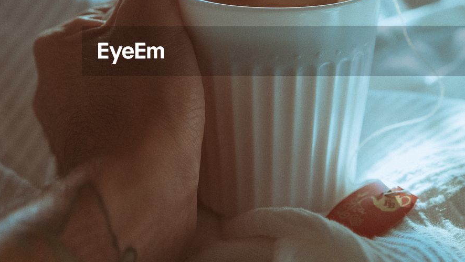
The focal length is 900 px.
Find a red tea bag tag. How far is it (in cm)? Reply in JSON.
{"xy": [373, 209], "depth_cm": 37.3}
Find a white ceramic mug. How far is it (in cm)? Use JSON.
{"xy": [295, 87], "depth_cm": 35.7}
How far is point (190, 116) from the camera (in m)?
0.365
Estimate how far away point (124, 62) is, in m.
0.384
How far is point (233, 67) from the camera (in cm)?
35.8
